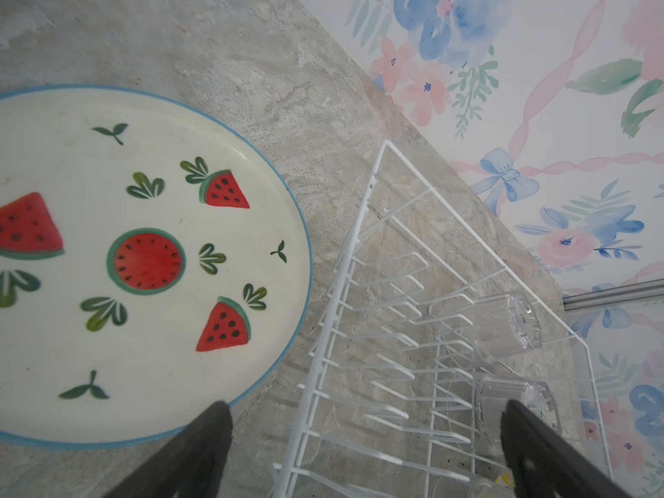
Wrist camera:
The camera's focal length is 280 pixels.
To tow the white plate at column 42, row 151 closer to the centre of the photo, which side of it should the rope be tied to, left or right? right
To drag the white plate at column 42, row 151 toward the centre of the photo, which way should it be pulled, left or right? right
